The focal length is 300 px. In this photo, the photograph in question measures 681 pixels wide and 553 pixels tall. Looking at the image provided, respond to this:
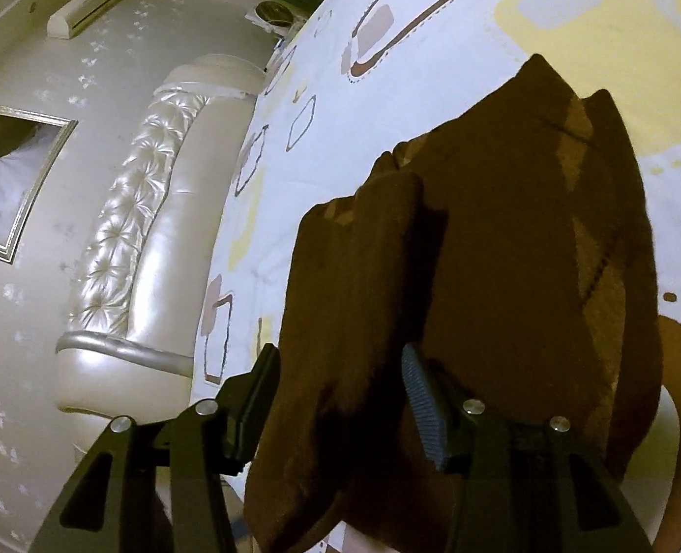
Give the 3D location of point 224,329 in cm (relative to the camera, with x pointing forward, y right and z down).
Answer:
(63.1, -25.7, 11.8)

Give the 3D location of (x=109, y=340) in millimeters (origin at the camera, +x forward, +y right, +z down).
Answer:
(769, -758, 213)

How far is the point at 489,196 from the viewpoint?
128 millimetres

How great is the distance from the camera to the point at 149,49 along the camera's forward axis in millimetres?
1282

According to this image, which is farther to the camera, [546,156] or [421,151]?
[421,151]

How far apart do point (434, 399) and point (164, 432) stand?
7.9 cm

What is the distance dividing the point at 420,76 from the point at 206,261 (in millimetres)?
949

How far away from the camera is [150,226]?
953mm

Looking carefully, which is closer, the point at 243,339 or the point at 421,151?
the point at 421,151

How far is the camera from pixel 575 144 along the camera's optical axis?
0.298ft

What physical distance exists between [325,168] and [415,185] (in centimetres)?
23.0

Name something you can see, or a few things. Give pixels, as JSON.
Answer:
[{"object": "bed", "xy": [563, 15]}, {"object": "brown garment", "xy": [514, 271]}]

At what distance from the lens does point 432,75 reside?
215 mm

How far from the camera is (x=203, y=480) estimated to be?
0.161 feet

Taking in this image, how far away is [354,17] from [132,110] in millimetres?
1427

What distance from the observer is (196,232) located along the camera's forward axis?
1.005m

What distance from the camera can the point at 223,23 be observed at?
5.164 ft

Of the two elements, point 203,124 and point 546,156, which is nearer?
point 546,156
